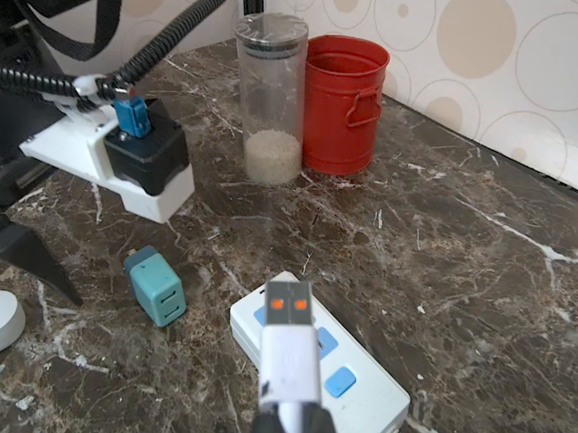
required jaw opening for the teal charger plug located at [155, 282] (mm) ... 34
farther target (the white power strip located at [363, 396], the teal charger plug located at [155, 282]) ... teal charger plug
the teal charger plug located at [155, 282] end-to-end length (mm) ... 59
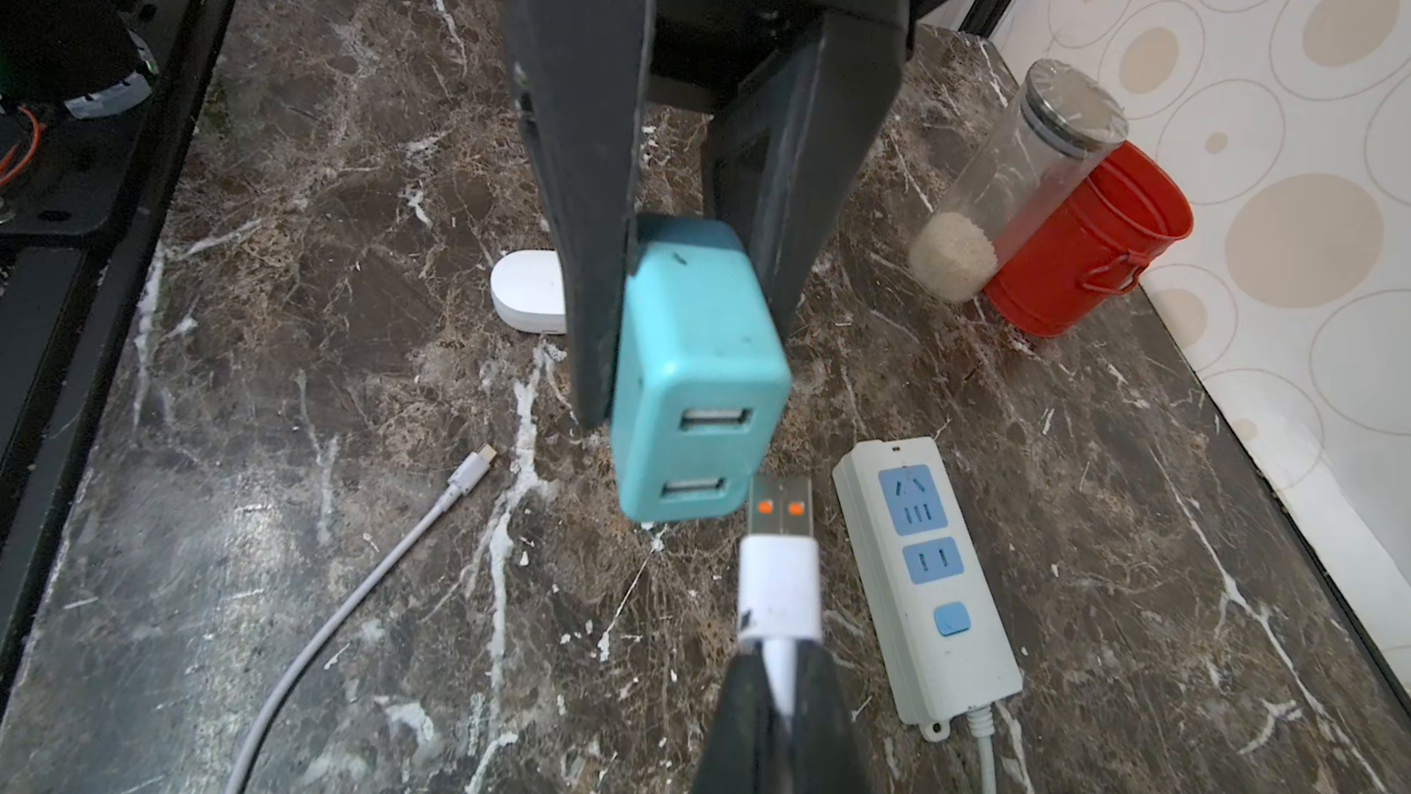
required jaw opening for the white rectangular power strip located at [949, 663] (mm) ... 62
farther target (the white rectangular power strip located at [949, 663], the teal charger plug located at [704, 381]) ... white rectangular power strip
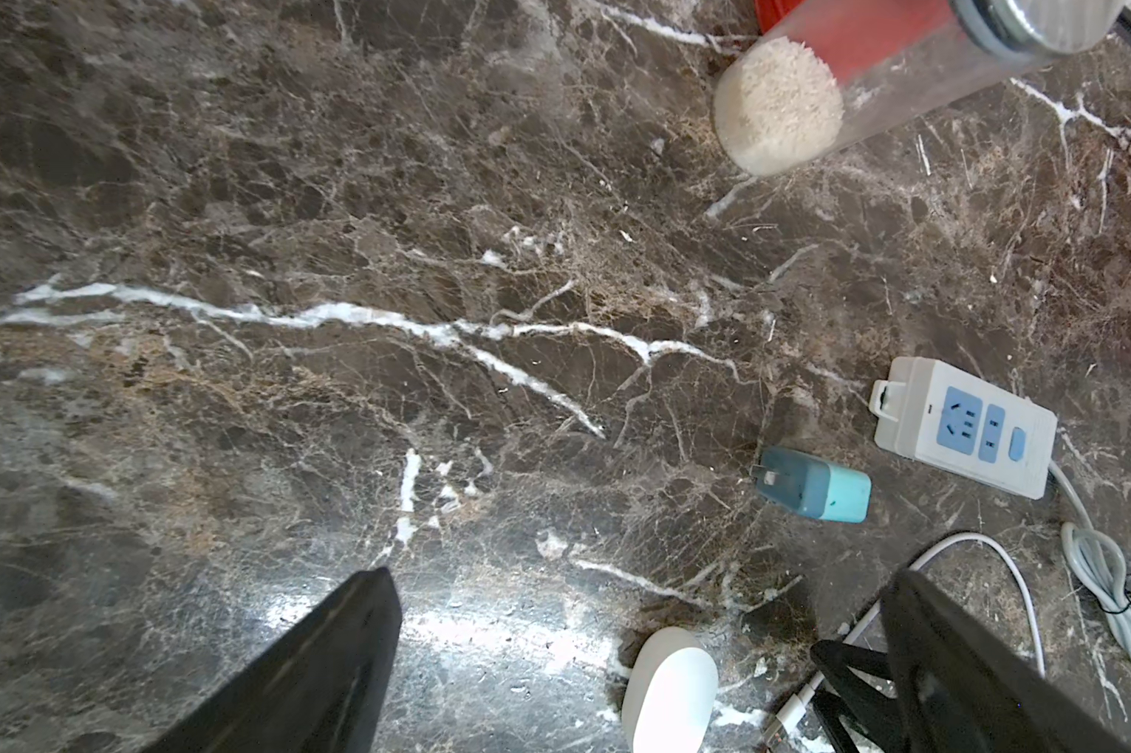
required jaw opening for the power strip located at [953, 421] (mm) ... 58
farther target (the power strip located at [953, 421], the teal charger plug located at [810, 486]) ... power strip
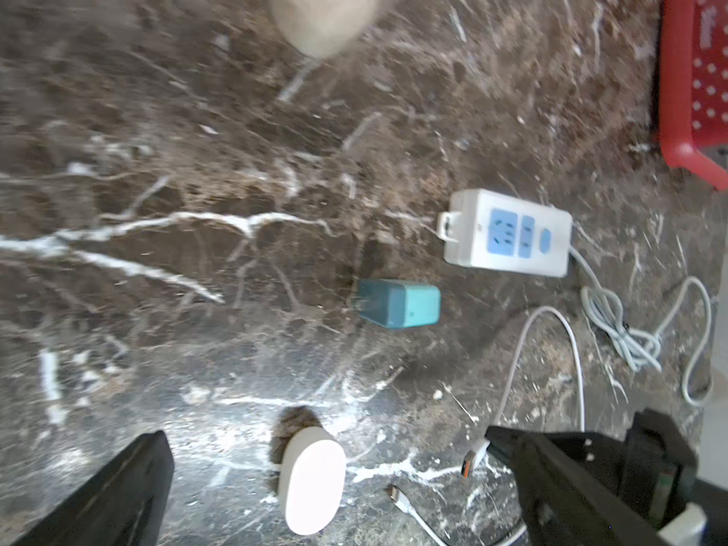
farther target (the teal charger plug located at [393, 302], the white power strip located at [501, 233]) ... white power strip
